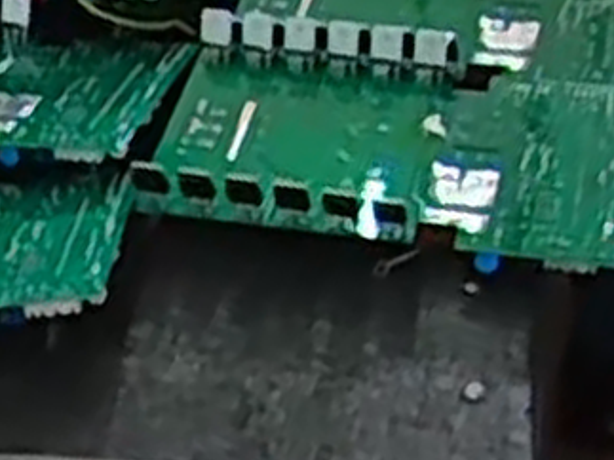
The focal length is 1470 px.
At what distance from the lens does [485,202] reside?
2.228 ft

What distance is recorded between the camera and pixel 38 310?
61.9 centimetres

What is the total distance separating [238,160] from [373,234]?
8.1 centimetres

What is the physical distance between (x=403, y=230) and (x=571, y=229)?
0.245 feet

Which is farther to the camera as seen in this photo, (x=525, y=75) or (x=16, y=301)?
(x=525, y=75)

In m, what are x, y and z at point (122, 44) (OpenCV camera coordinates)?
(-0.097, -0.098, 0.773)

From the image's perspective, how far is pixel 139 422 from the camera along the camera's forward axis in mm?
647

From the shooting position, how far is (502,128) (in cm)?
71.2

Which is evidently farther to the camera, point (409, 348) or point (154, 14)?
point (154, 14)

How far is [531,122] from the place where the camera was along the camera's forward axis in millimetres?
711

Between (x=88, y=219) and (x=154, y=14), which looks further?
(x=154, y=14)

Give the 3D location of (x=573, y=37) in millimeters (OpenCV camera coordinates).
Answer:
(139, -101, 765)

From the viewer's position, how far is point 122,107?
739mm

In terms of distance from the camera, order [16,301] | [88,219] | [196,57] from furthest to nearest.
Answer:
[196,57] → [88,219] → [16,301]

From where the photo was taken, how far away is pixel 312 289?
68.3cm

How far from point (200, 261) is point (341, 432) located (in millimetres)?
119

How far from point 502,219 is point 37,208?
218 mm

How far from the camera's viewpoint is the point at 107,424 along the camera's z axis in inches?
25.72

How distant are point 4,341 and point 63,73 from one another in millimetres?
170

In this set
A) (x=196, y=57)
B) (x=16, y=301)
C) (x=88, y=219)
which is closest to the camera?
(x=16, y=301)

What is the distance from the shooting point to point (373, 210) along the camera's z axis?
662mm

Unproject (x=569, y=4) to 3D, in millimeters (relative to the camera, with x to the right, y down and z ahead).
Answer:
(140, -120, 782)

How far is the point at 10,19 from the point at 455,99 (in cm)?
25.3
